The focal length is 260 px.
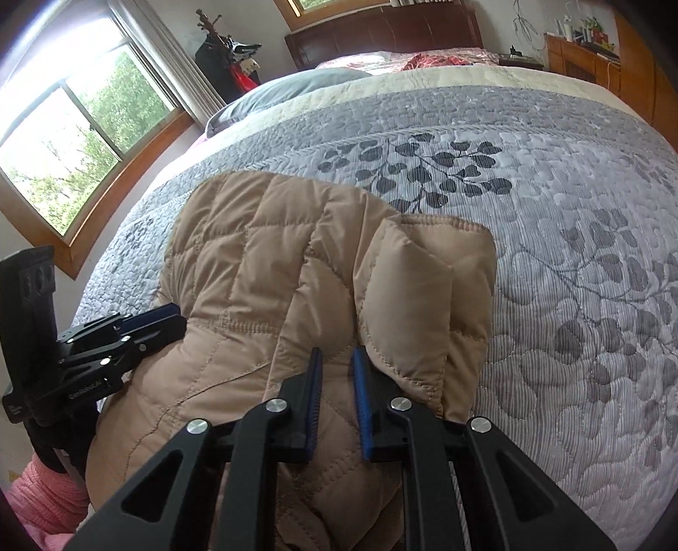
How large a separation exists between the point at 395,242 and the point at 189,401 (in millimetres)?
138

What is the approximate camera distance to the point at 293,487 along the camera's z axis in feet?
0.253

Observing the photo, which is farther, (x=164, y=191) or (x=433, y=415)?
(x=164, y=191)

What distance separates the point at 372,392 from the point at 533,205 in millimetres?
175

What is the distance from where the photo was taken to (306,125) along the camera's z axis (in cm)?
36.0

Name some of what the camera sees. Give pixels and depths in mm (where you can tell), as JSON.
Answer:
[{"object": "grey quilted bedspread", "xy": [551, 211], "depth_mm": 139}, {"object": "window", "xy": [66, 139]}]

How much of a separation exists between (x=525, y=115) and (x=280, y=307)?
1.110 feet

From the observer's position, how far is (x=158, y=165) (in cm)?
133.1

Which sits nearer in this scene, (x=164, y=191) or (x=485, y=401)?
(x=485, y=401)

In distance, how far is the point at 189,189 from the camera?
42.0 cm

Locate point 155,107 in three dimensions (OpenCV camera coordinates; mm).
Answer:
(-1395, -1312, 1285)

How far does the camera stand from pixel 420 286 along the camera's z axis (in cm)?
10.2

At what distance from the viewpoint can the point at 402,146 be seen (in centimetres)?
23.9

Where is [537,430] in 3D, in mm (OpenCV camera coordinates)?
(99, 76, 83)

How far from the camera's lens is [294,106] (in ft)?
1.548

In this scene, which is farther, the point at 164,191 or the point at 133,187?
the point at 133,187

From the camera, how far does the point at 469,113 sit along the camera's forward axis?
0.779 feet

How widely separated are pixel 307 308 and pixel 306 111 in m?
0.436
